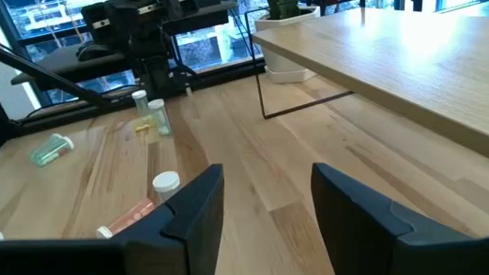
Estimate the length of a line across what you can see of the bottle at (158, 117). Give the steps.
Real span ≈ 6.4 cm
Edge pixels: (154, 99), (163, 134)
Span in the image = √((163 − 154)² + (134 − 99)²) = 36 px
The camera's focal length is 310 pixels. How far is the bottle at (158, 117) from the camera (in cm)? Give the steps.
Distance = focal length × real span ÷ span in the image = 310 × 6.4 ÷ 36 = 55.1 cm
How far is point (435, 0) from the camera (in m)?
3.57
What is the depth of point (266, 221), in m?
0.31
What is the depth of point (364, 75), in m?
0.23
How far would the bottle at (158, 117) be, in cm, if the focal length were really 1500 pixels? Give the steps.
Distance = focal length × real span ÷ span in the image = 1500 × 6.4 ÷ 36 = 266.7 cm
